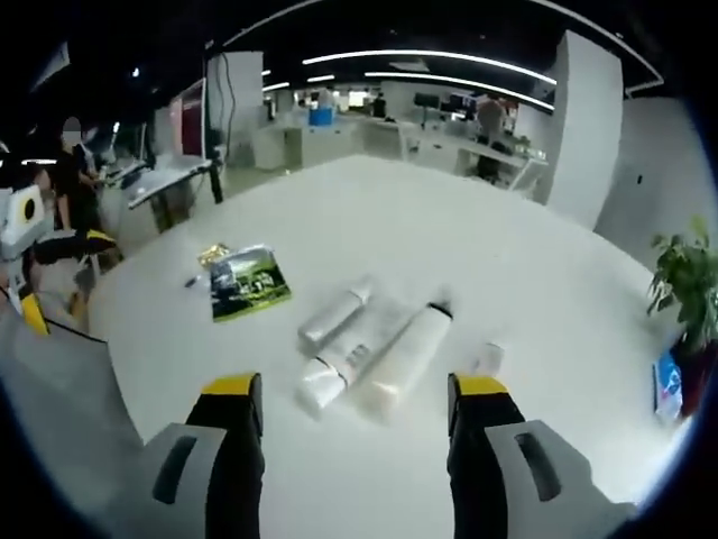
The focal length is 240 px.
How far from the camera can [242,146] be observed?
3.378 meters

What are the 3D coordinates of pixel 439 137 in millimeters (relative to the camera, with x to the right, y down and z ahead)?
(931, -1476, 2229)

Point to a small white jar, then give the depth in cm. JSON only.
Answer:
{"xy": [487, 361], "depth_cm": 21.1}

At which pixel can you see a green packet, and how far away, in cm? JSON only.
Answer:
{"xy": [247, 283], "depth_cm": 33.6}

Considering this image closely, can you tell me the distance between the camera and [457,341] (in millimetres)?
265

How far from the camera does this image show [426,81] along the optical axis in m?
3.547

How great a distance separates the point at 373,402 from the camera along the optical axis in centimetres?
20.6

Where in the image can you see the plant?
(684,286)

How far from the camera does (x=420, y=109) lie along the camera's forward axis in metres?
3.978

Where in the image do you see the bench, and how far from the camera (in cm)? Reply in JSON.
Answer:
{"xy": [471, 247], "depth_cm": 43.9}

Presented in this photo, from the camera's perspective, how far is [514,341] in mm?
258

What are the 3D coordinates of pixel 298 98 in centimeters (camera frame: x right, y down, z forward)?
(-120.6, -371.4, 405.3)

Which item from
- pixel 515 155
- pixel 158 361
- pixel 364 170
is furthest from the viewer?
pixel 515 155

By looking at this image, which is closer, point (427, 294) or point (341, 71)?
point (427, 294)

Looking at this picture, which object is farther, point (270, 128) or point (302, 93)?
point (302, 93)

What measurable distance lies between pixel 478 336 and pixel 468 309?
0.048 metres

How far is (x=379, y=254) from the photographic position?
409 millimetres

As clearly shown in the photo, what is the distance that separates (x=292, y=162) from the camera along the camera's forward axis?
3.320 metres

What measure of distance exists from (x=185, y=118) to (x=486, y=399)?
0.859m

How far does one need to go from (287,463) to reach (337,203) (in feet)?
1.780

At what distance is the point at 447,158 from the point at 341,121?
170.1 cm
